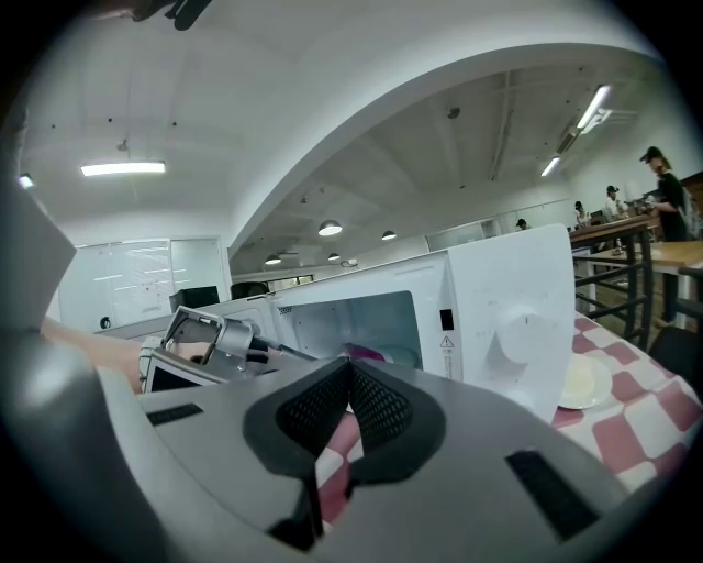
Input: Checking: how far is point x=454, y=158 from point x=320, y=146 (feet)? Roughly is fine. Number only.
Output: 11
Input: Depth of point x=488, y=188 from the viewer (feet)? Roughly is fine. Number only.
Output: 12
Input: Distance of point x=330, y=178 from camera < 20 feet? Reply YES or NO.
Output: YES
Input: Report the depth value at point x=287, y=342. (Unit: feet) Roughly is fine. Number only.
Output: 1
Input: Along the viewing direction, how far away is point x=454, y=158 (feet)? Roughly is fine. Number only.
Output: 9
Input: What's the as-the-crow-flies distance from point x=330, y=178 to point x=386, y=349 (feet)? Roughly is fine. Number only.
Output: 12
